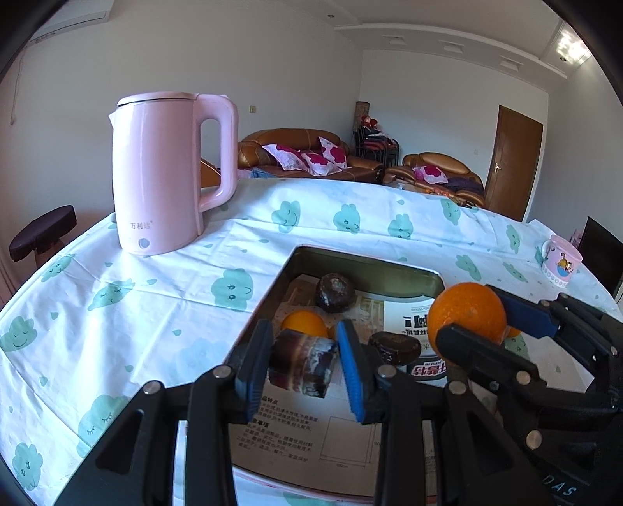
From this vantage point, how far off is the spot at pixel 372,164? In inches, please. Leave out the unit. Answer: 123.8
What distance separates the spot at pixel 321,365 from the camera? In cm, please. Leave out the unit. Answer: 10.2
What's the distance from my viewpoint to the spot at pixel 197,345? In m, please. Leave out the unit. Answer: 0.175
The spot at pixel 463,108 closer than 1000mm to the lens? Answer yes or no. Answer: No.
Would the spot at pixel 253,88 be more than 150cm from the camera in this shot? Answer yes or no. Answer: Yes.
